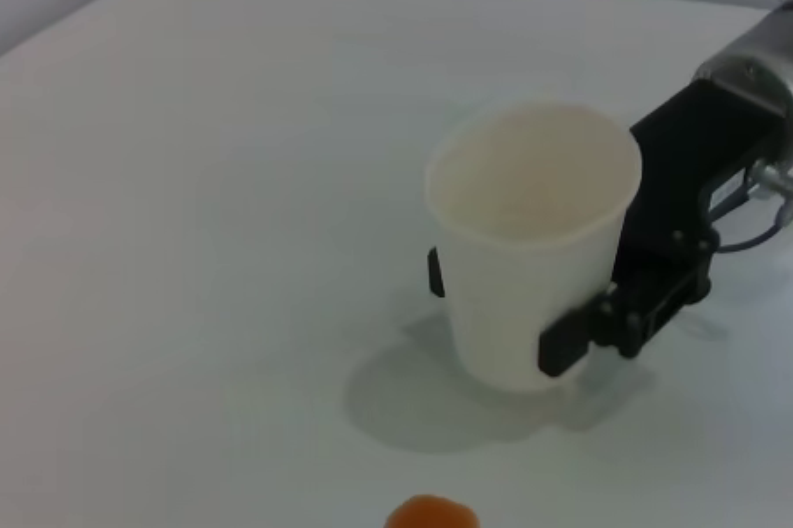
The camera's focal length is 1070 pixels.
Prompt: Actual length of the whitish plastic cup, please.
Response: ~0.10 m

Prompt: Teleop here, how wide is the whitish plastic cup so I can set the jaws?
Response: ~0.06 m

Prompt: Estimate how far from the lens the whitish plastic cup is.
Response: ~0.37 m

